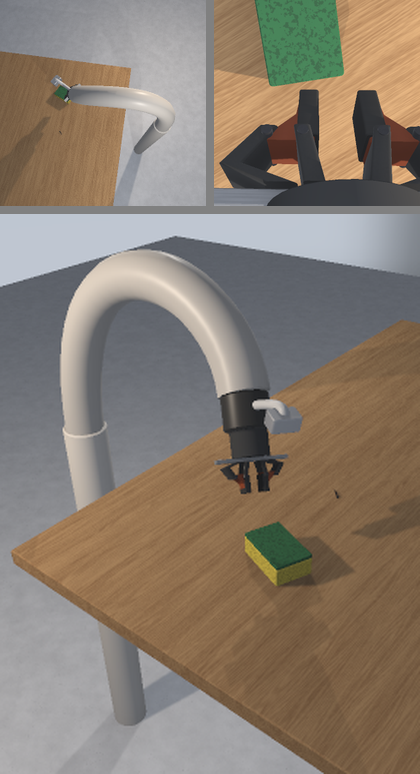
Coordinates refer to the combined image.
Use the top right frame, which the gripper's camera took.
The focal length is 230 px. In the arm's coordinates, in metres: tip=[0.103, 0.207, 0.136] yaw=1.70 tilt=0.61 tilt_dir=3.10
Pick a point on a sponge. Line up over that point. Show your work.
Sponge: pixel (298, 18)
Going straight down, the gripper lands at: (314, 80)
Error right in the image ≈ -0.017 m
Error up in the image ≈ 0.053 m
Image right, in the arm's axes = (cos(yaw), sin(yaw)) = (cos(1.70), sin(1.70)) = (-0.129, 0.992)
Image up, in the arm's axes = (-sin(yaw), cos(yaw)) = (-0.992, -0.129)
Move = error right · image right + error up · image up = -0.017 · (-0.129, 0.992) + 0.053 · (-0.992, -0.129) = (-0.050, -0.024) m
New position = tip + move = (0.103, 0.207) + (-0.050, -0.024) = (0.053, 0.183) m
Length of the move = √((-0.050)² + (-0.024)²) = 0.055 m
Already lined up (within 0.02 m)? 0.055 ≥ 0.02, so no
